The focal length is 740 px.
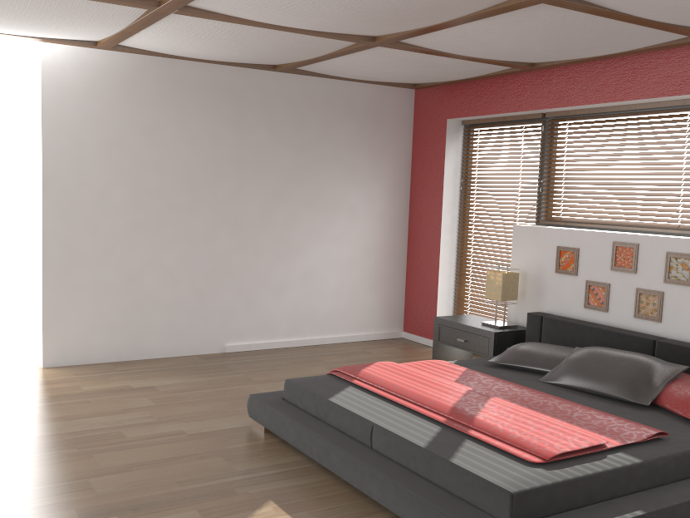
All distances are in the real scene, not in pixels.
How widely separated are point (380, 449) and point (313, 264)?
11.0 feet

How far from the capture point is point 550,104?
5.70m

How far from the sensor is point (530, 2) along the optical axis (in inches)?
143

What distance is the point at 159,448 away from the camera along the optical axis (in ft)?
12.9

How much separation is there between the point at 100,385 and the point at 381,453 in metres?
2.50

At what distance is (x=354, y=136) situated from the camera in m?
6.81

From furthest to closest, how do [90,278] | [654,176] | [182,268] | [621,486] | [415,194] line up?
[415,194]
[182,268]
[90,278]
[654,176]
[621,486]

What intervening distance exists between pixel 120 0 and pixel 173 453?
2397mm

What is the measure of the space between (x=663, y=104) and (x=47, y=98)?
14.3ft

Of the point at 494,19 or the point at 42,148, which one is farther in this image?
the point at 42,148

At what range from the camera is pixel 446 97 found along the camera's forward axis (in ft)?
22.1

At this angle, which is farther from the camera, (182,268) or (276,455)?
(182,268)

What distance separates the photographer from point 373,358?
6.32 m

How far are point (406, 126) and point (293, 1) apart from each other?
3.58m

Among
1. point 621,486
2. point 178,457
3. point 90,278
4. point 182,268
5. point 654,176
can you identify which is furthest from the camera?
point 182,268

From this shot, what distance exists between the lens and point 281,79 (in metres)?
6.35

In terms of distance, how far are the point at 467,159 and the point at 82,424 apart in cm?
410

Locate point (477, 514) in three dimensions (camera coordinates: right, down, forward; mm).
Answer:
(514, 988, 2857)

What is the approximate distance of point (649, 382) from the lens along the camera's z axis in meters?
4.07

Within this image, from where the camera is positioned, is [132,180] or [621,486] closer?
[621,486]

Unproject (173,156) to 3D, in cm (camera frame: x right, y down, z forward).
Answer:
(-138, -82, 591)

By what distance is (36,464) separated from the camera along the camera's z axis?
3624 millimetres

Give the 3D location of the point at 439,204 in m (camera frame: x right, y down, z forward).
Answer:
(0.87, -0.50, 6.83)
